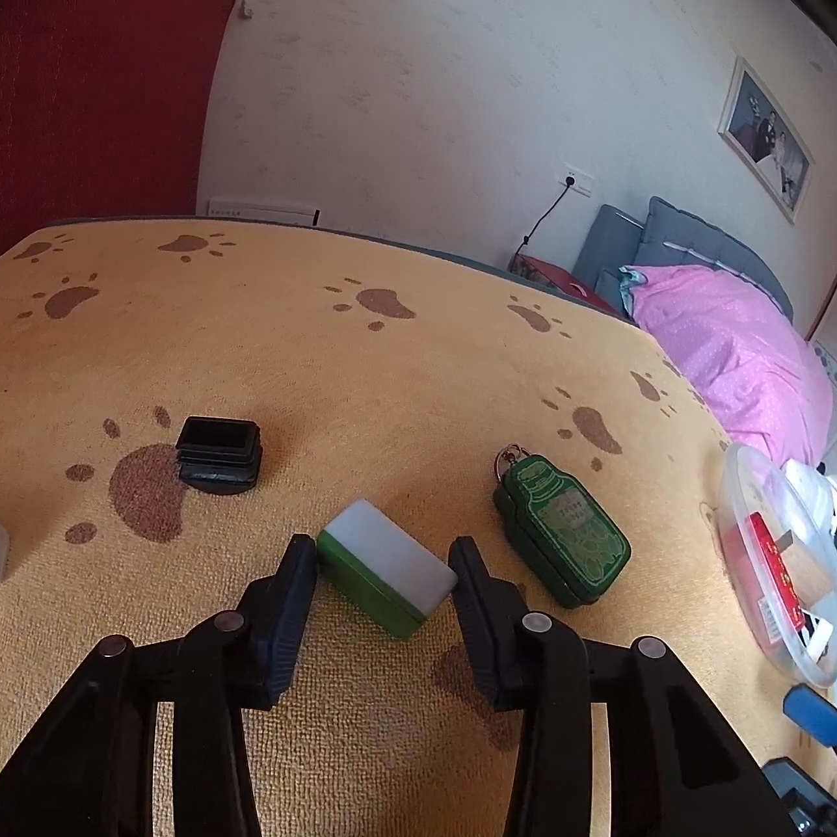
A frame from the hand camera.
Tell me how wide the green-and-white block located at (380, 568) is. Approximately 3.8 centimeters.
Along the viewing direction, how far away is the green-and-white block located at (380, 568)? Approximately 10.5 centimeters.
